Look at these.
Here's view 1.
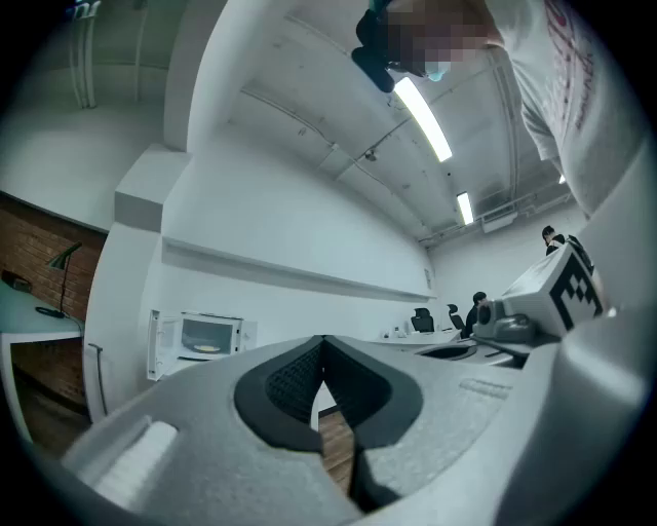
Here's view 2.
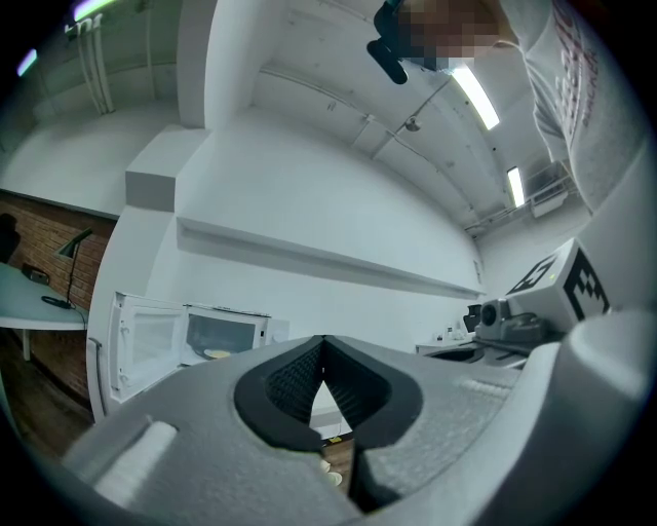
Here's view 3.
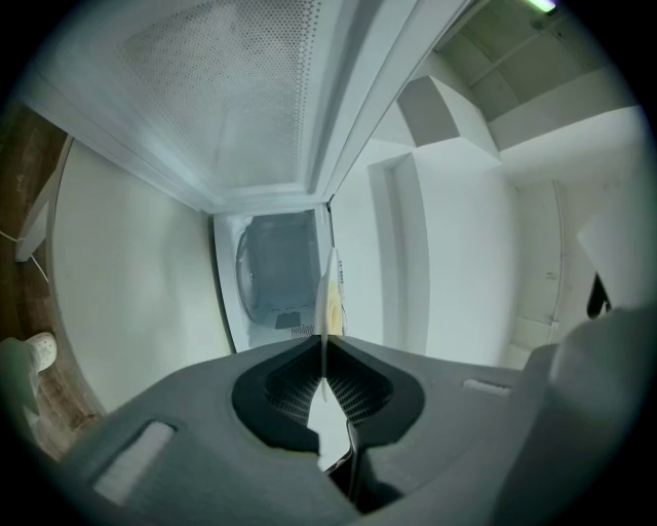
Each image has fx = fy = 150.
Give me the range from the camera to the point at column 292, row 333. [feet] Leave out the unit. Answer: 1.1
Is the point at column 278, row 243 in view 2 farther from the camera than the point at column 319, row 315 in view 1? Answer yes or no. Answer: No.
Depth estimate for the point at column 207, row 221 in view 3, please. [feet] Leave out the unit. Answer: 0.9
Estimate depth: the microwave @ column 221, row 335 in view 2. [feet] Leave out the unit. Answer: 2.3
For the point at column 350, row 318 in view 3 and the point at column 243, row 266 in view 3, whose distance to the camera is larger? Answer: point at column 350, row 318 in view 3
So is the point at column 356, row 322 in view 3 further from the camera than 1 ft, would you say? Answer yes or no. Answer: Yes.
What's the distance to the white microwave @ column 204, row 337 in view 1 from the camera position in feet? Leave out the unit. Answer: 2.7
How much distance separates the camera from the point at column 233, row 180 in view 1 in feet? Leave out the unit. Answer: 4.0
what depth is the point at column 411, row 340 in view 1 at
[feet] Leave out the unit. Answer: 5.0
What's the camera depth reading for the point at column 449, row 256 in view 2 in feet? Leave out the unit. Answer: 6.7
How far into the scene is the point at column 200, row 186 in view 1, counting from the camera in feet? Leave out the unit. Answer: 3.3
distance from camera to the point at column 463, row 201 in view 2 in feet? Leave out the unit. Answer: 7.8
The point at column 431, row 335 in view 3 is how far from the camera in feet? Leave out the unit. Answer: 2.1
